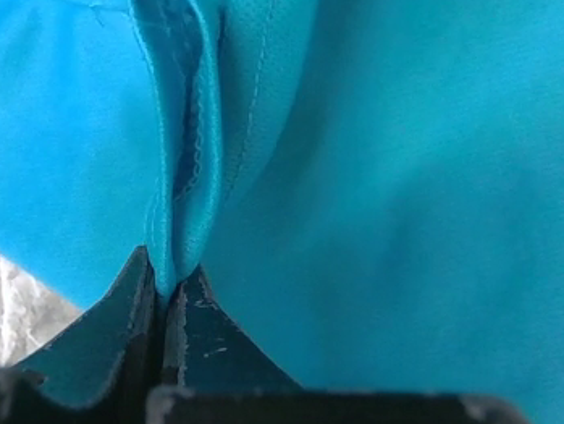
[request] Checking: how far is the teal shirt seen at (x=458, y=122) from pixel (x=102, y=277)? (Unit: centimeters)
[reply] Around 11.9 centimetres.
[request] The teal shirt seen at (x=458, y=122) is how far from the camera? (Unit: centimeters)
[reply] Around 18.6 centimetres.
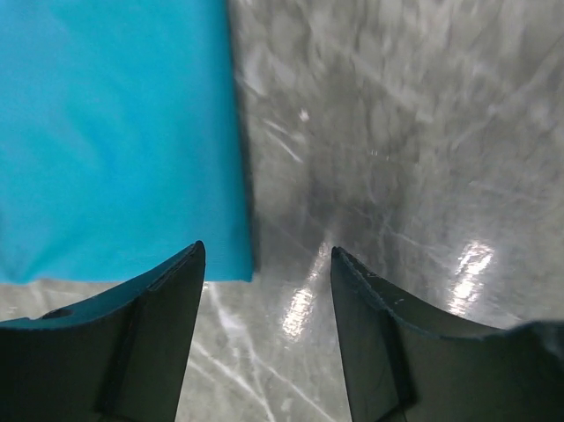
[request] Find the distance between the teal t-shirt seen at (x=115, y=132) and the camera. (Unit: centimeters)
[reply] Maybe 20.3 centimetres.
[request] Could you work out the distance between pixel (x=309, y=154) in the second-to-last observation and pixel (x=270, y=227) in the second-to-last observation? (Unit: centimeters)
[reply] 2.4 centimetres
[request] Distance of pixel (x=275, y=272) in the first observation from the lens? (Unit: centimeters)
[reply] Its depth is about 18.6 centimetres.
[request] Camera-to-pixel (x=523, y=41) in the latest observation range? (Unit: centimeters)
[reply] The depth is 14.3 centimetres.
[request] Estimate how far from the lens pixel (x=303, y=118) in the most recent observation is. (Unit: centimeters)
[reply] Close to 17.4 centimetres.
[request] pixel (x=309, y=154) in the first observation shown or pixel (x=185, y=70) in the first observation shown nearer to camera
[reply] Pixel (x=185, y=70) in the first observation shown, by the look of it.
